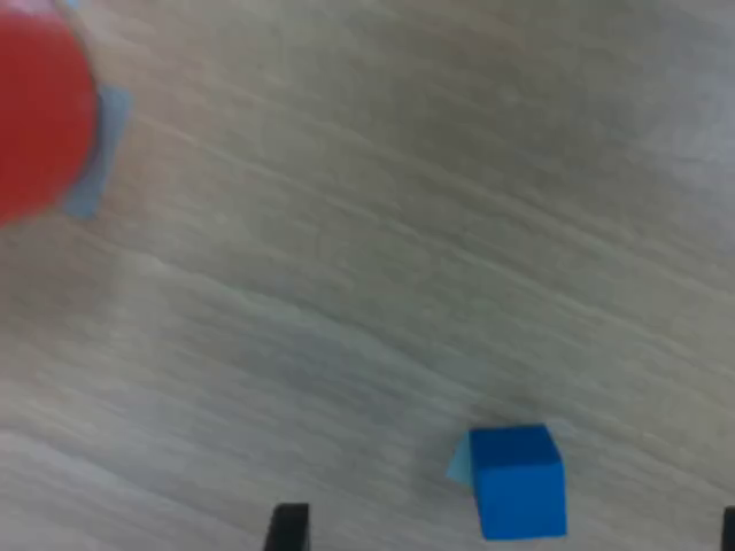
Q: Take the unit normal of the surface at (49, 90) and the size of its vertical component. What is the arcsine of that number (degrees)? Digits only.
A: 7
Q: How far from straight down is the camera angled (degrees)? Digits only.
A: 14
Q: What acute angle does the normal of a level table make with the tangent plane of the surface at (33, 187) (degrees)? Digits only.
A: 6
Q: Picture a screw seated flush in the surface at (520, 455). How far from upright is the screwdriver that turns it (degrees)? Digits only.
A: 86
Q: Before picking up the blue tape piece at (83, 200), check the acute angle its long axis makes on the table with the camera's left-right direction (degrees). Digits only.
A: 67
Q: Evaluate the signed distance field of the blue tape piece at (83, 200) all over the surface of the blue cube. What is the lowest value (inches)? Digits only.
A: 5.6
